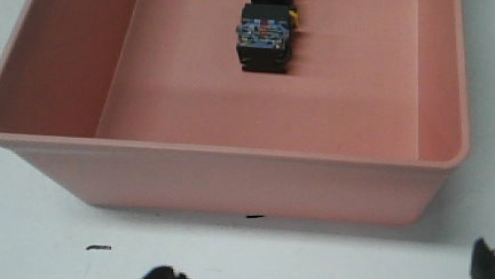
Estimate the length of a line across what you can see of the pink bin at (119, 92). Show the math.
Real span ≈ 23.4 cm
Opposite edges: (4, 55), (463, 55)
Span in pixels = 463 - 4 = 459 px
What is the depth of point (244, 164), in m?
0.28
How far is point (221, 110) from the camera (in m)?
0.39
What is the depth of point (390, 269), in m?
0.34
